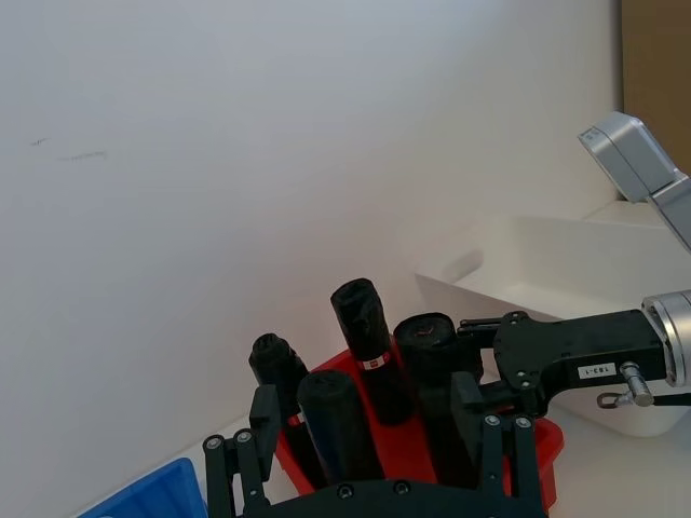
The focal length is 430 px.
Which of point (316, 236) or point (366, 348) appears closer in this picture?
point (366, 348)

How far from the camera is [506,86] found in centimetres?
65.7

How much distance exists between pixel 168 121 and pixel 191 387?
0.303 metres

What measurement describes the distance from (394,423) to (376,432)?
0.023m

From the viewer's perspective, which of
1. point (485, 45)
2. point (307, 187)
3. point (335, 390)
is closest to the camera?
point (335, 390)

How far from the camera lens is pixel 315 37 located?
1.636ft

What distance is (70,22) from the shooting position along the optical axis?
0.386 meters

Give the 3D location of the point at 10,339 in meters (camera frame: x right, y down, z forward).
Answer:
(-0.324, 0.083, 0.405)

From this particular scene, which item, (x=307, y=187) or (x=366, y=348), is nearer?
(x=366, y=348)

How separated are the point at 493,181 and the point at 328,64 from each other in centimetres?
32.8

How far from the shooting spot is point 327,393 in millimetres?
275

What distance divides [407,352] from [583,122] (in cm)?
66.6

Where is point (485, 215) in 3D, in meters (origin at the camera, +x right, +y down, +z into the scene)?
(0.222, -0.061, 0.686)

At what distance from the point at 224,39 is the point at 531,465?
471 millimetres

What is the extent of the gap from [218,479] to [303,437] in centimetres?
25.1

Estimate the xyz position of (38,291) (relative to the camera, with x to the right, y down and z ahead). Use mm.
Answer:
(-300, 38, 409)

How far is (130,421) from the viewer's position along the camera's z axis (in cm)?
47.3

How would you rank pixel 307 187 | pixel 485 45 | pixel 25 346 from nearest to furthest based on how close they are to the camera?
1. pixel 25 346
2. pixel 307 187
3. pixel 485 45

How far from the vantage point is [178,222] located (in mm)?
461

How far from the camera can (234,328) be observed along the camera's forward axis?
51.5cm

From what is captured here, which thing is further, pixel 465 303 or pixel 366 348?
pixel 465 303

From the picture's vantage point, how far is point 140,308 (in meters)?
0.458

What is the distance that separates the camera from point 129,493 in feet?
1.215
